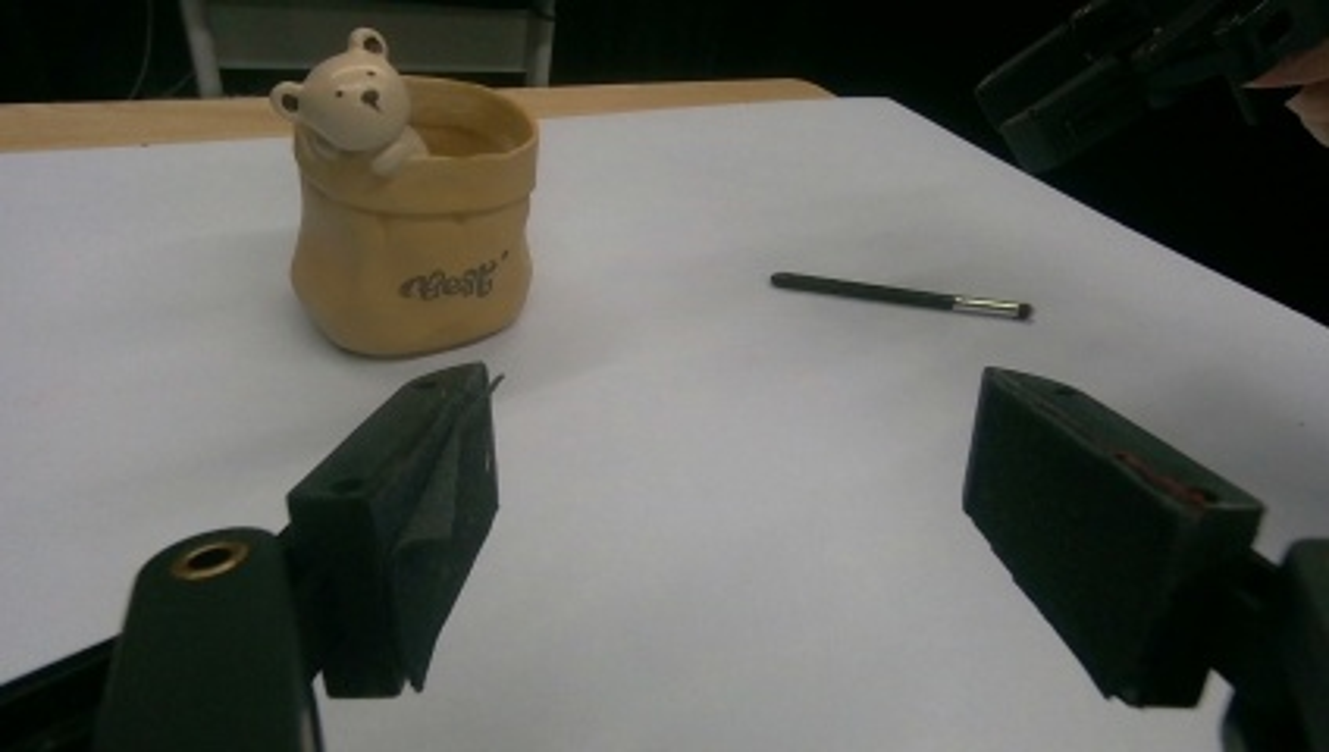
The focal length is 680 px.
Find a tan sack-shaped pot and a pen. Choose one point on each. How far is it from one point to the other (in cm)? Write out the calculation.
Tan sack-shaped pot: pixel (412, 255), depth ≈ 21.9 cm
Pen: pixel (919, 299), depth ≈ 36.0 cm
Difference across the image ≈ 21.8 cm
Depth difference = 36.0 − 21.9 = 14.1 cm
Distance = √(difference across the image² + depth difference²) = √(21.8² + 14.1²) = 26.0 cm
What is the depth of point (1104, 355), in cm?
36.7
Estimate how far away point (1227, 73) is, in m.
0.21
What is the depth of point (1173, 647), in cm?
6.9
